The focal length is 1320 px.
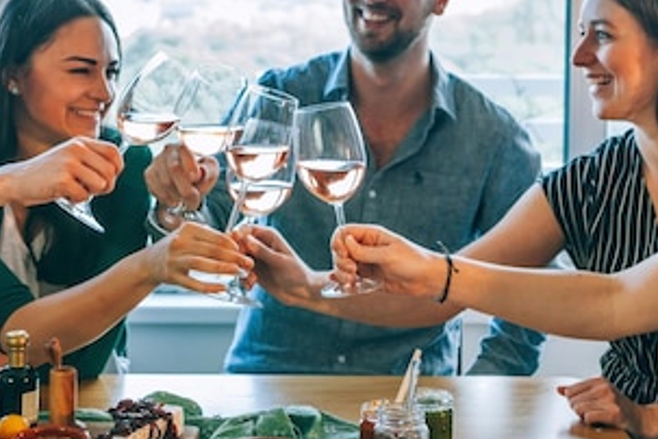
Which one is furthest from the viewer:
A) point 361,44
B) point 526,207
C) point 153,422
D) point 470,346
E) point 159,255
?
point 470,346

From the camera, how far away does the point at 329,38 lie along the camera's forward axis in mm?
3524

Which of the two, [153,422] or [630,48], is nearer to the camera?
[153,422]

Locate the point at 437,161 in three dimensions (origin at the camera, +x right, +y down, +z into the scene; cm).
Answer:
(23, -12, 283)

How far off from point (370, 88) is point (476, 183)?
306 mm

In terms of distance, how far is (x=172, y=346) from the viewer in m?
3.44

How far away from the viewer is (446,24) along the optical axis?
3.55 meters

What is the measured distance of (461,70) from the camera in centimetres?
358

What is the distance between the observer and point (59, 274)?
7.75 ft

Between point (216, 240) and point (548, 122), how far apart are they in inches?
75.3

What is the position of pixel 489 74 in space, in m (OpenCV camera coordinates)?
(0.43, -0.39, 3.59)

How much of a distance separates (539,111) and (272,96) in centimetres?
199

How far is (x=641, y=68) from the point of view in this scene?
2.22m

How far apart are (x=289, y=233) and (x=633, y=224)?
831mm

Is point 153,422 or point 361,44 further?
point 361,44

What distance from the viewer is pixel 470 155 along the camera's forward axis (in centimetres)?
284

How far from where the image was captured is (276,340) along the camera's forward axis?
109 inches

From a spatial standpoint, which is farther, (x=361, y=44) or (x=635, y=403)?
(x=361, y=44)

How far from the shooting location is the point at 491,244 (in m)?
2.37

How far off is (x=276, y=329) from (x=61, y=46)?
2.53ft

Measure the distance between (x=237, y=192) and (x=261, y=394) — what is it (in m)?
0.38

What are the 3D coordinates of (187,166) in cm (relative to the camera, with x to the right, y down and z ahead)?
(-22, -8, 202)

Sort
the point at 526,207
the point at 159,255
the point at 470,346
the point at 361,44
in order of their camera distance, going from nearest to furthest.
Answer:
1. the point at 159,255
2. the point at 526,207
3. the point at 361,44
4. the point at 470,346
